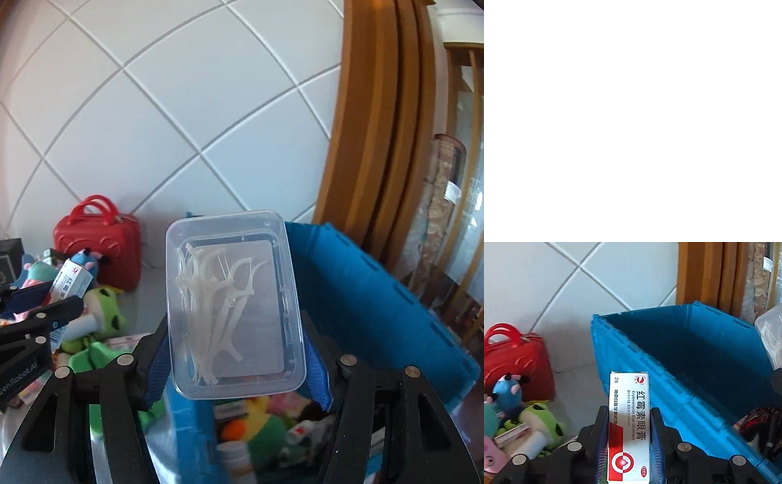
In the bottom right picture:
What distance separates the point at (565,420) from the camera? ~528 mm
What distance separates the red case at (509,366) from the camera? ~462 mm
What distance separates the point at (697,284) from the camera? ~758 mm
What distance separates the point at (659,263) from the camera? ~731 mm
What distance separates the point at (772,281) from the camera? ~968 mm
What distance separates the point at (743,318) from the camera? ~989 mm
